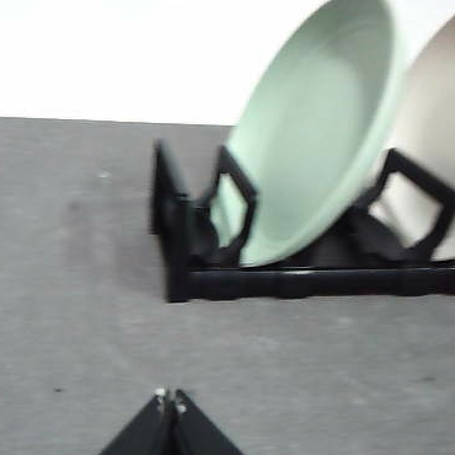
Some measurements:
How far ahead of the fingertips is the green plate @ (315,129), measured along the gripper's pointing direction, in cm? Leave out the unit.

30.2

How far ahead of the fingertips is the rack @ (358,277), measured along the gripper's pointing direction, in cm? Leave out the unit.

27.2

how far should the hand go to the side and up or down to be in front of the green plate @ (315,129)
(in cm)

right: 10.4 and up: 4.3

The rack @ (358,277) left of the gripper?

No

